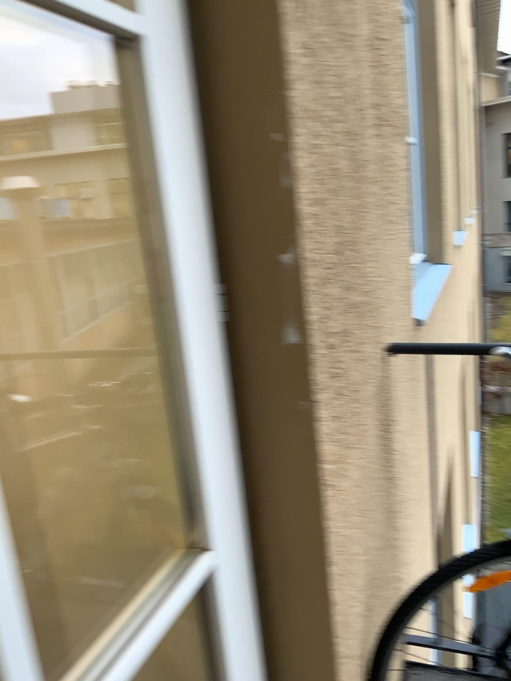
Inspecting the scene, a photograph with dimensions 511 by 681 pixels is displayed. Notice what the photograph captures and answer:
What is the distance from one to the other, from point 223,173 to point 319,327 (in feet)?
1.01

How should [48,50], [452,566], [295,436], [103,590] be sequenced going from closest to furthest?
[295,436], [48,50], [452,566], [103,590]

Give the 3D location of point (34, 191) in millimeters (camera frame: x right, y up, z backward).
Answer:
(-460, 296, -1187)

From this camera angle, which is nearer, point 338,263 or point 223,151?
point 223,151

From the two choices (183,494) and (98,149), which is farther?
(98,149)

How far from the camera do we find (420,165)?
3.79m

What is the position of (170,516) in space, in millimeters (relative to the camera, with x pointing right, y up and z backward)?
(-177, -385, -1193)

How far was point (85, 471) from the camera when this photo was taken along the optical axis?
51.9 inches

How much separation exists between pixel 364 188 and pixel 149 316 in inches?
31.4

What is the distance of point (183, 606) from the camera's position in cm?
93

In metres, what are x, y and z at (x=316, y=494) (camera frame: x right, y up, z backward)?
(0.11, -0.29, -1.00)

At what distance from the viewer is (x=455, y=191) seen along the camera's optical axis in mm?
4027

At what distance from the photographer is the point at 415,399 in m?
2.06

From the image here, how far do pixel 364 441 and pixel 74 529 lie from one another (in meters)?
0.74

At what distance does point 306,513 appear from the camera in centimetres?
103

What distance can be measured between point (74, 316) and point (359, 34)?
0.95 metres

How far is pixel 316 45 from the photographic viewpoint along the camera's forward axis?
3.59 feet

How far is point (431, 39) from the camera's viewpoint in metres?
3.77

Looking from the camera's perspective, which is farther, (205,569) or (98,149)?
(98,149)

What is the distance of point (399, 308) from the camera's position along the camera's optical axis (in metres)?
2.04

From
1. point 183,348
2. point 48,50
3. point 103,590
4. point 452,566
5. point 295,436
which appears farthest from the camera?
point 103,590

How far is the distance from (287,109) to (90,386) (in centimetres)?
72

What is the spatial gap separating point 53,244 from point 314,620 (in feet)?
3.00
